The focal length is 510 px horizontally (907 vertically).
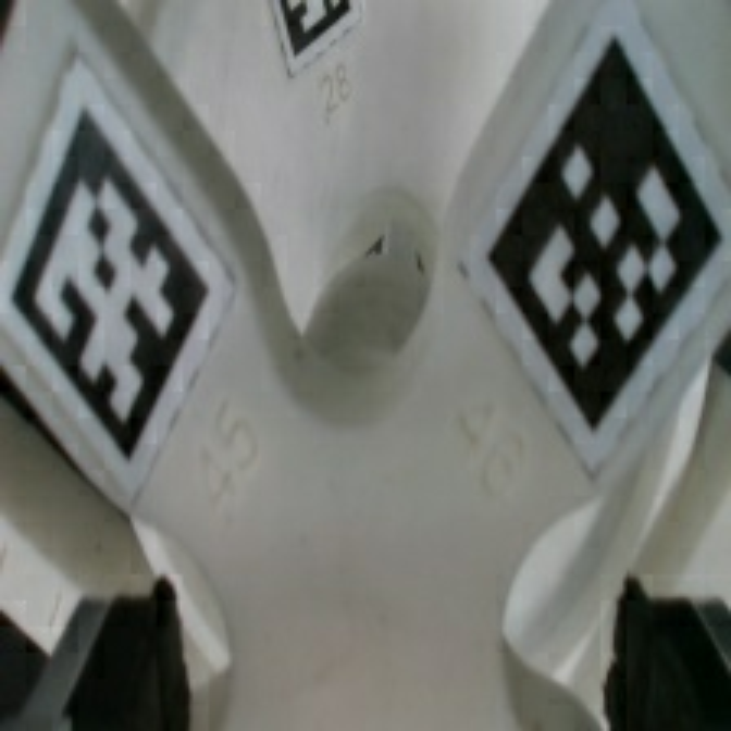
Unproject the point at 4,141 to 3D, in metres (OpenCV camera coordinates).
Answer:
(-0.046, -0.016, 0.065)

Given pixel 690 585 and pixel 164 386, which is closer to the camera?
pixel 164 386

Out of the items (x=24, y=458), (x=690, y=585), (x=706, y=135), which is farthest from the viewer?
(x=24, y=458)

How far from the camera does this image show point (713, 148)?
6.2cm

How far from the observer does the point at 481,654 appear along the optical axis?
77mm

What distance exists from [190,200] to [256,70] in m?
0.109

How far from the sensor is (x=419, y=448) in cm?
7.1

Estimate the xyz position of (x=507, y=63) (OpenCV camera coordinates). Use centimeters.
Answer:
(4.3, -5.2, 16.2)

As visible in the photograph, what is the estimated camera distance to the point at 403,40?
163 millimetres

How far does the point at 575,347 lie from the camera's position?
68 millimetres

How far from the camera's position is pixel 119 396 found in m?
0.072

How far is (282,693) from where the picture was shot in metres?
0.080

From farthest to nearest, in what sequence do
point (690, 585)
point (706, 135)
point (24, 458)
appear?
point (24, 458) → point (690, 585) → point (706, 135)

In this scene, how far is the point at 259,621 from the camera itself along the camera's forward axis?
0.078 meters

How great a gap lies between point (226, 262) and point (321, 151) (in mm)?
108

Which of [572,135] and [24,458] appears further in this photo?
[24,458]

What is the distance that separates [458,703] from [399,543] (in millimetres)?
18

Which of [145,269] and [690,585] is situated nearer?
[145,269]

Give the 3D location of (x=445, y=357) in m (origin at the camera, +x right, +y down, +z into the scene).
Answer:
(0.010, 0.000, 0.069)

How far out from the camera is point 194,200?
0.219 feet

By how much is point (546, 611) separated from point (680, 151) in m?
0.152

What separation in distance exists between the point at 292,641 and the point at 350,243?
10.0 cm

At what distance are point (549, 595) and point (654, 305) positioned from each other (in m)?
0.143
